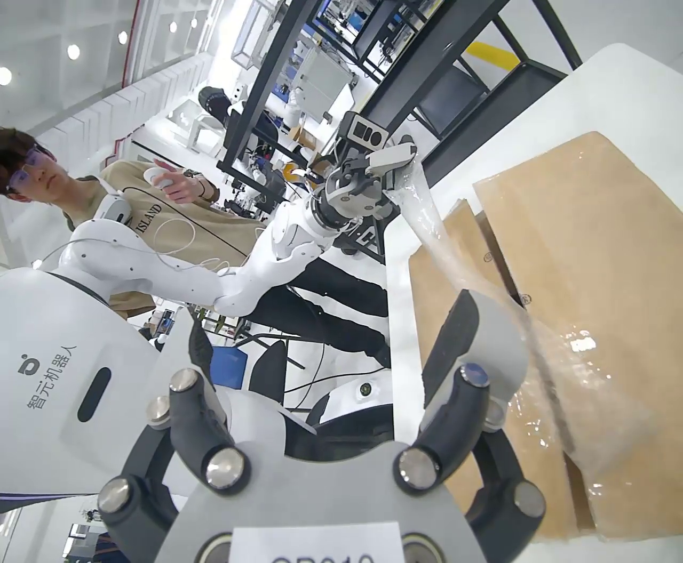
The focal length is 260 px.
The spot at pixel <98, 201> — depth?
78.4 cm
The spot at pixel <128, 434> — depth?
35.0 cm
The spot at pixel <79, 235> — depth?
41.3 cm
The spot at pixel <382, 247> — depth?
106.6 cm
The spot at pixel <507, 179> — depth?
25.6 cm
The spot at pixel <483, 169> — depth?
53.1 cm
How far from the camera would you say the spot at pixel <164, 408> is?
7.7 cm
